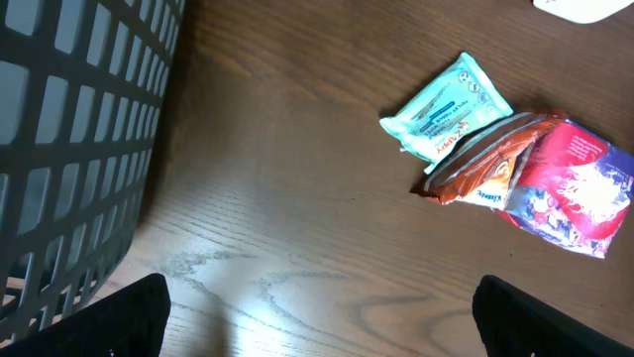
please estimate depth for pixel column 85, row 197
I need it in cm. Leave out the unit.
18.0
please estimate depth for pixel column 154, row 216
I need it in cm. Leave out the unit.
33.3
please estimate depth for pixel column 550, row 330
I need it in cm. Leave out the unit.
6.5
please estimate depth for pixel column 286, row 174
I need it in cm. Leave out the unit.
34.9
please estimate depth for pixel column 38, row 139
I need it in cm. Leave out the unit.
12.5
